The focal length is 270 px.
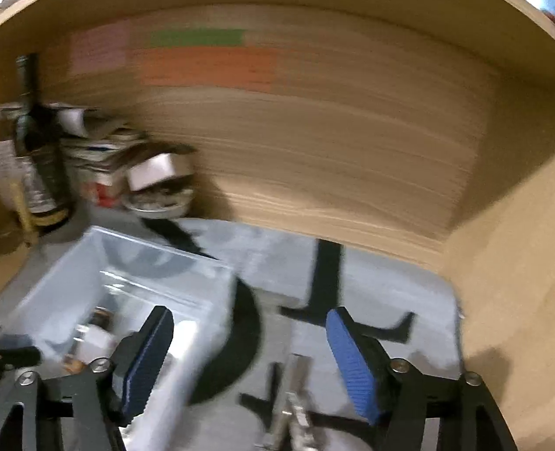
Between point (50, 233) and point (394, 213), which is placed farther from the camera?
point (394, 213)

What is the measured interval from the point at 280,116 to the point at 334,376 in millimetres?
304

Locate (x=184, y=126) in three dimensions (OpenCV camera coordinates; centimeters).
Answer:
(-13.0, -14.4, 35.3)

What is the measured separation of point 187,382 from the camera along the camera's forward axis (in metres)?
0.187

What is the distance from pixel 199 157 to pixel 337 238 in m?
0.239

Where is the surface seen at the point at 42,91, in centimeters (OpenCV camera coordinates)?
(-44.4, -28.0, 32.4)

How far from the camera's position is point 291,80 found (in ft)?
0.991

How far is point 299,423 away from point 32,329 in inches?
9.14

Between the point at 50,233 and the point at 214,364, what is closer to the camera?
the point at 214,364

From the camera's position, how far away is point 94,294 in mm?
228

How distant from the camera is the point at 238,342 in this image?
0.231m

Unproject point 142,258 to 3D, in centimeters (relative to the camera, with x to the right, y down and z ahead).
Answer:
(-12.7, 3.0, 23.0)

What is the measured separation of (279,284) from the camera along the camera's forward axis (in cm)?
30.0

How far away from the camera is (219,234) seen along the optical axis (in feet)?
1.151

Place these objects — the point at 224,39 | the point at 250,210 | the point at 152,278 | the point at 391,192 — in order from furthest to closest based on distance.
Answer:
1. the point at 250,210
2. the point at 391,192
3. the point at 224,39
4. the point at 152,278

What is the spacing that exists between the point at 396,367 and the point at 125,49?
0.461 meters

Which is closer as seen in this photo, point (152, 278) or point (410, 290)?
point (152, 278)

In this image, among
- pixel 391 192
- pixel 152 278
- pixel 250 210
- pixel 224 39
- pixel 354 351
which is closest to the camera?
pixel 354 351

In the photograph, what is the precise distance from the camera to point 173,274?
233mm

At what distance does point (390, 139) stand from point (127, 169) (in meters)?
0.352

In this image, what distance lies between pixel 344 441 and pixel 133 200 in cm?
36.6

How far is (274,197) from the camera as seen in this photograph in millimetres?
392

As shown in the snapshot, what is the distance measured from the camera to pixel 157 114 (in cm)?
34.6
